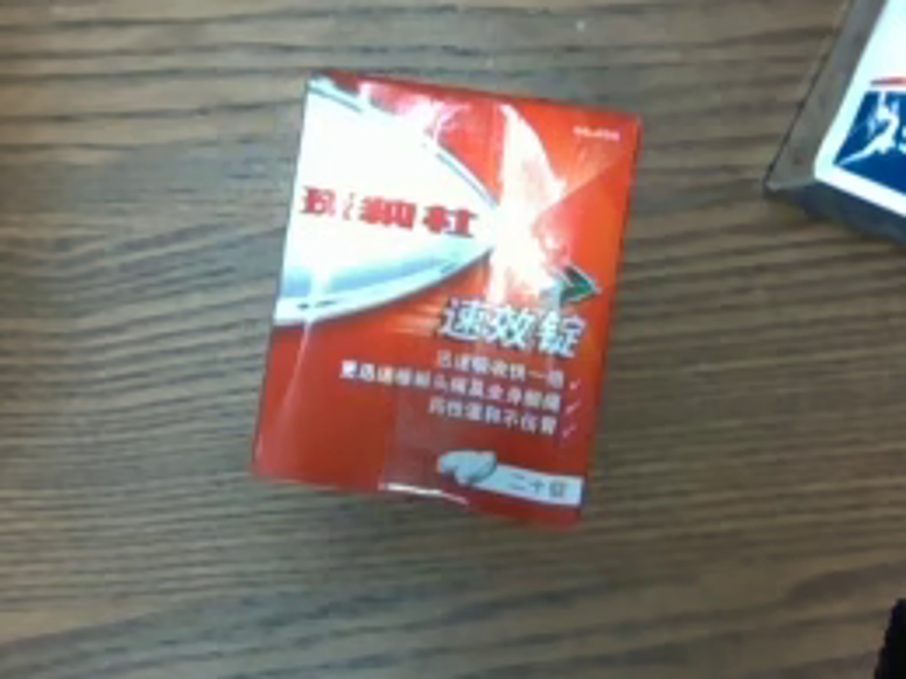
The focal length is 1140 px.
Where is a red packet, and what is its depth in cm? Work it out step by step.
Pixel: (463, 187)
Edge pixels: (415, 496), (477, 91)
Size in the image = √((477 - 415)² + (496 - 91)²) = 410 px
Real size ≈ 8.5 cm
Distance = focal length × real size / size in the image = 1140 × 8.5 / 410 = 23.6 cm
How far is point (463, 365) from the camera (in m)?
0.24
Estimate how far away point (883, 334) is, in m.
0.26
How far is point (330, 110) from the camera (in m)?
0.24
